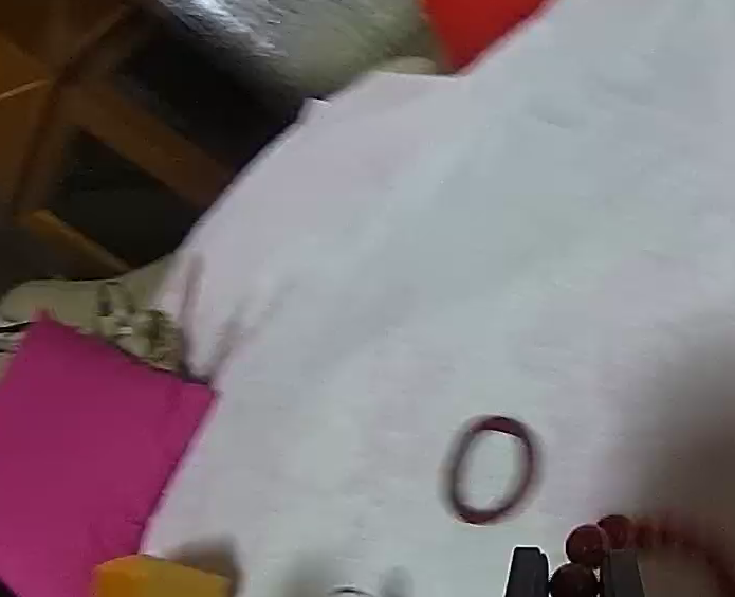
**Question:** Estimate the camera's range to the spot at pixel column 690, row 20.
Options: 36 centimetres | 53 centimetres | 17 centimetres | 25 centimetres
**Answer:** 36 centimetres

**Question:** distance the spot at pixel column 161, row 330 and the spot at pixel column 12, row 453
Options: 27 centimetres | 51 centimetres | 14 centimetres | 98 centimetres
**Answer:** 27 centimetres

**Question:** Depth of the spot at pixel column 161, row 330 from the viewer?
Options: 38 centimetres | 184 centimetres | 404 centimetres | 83 centimetres
**Answer:** 83 centimetres

